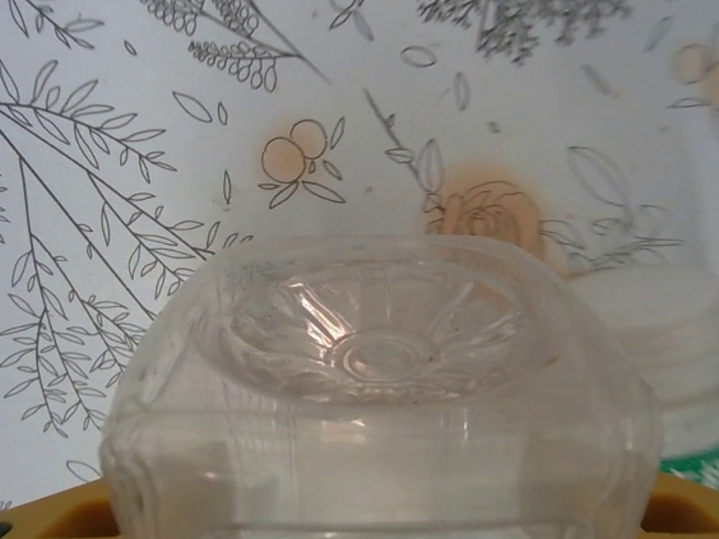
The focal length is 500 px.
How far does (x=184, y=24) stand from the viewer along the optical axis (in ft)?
0.345

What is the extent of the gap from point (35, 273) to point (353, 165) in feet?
0.255

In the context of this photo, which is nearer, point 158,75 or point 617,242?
point 158,75

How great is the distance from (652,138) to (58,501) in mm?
141

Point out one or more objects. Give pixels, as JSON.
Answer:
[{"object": "clear bottle", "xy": [381, 409]}]

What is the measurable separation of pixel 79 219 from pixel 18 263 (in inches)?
0.70

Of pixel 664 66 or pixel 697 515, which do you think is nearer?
pixel 697 515

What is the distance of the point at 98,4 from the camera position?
10.3 cm

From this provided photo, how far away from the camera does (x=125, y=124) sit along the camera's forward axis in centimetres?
10.9

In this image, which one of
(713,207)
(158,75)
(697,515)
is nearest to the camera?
(697,515)

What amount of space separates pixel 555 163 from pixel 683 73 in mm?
36

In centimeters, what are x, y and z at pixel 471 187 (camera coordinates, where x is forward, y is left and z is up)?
(12.0, -2.7, 2.0)

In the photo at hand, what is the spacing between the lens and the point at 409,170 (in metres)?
0.118

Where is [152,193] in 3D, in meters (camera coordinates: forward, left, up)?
(0.114, 0.047, 0.017)

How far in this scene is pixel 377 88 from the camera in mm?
112

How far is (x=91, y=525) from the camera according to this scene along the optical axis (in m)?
0.069

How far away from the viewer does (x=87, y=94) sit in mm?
107

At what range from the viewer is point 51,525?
64 millimetres
